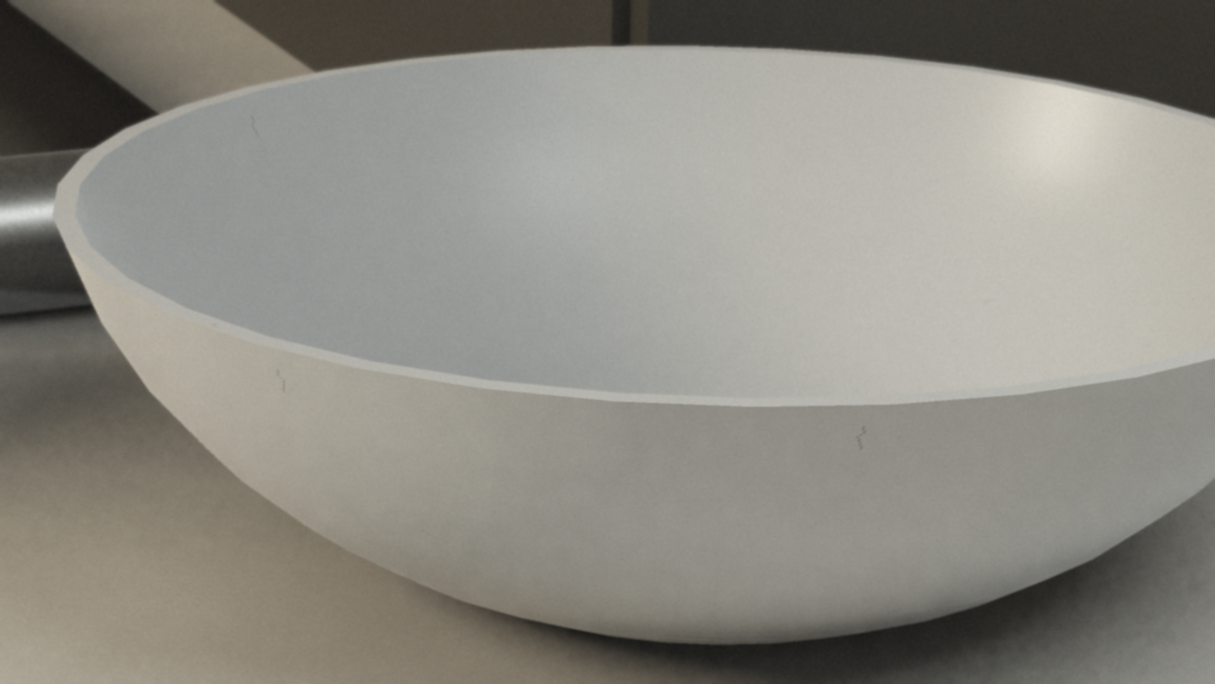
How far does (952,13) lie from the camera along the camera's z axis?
0.59 meters

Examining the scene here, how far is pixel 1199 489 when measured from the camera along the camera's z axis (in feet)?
1.42

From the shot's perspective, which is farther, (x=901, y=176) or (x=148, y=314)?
(x=901, y=176)

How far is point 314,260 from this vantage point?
1.664 ft

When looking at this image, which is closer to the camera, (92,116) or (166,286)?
(166,286)

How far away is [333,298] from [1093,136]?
0.393ft

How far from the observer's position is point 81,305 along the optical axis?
0.56 metres

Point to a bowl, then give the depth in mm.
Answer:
(677, 289), 530 mm

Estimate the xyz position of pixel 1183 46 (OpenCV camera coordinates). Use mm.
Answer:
(106, -55, 617)

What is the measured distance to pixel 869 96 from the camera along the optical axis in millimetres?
537

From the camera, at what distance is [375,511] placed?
40.4 centimetres

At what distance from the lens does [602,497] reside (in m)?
0.39

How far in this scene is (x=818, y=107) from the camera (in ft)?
1.77

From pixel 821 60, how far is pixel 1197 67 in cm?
11.0

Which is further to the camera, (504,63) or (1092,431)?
(504,63)

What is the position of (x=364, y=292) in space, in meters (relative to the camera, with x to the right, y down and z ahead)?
(-0.037, -0.008, 0.511)

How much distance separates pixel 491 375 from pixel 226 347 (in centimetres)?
11.9

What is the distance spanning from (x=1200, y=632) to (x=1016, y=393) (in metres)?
0.08
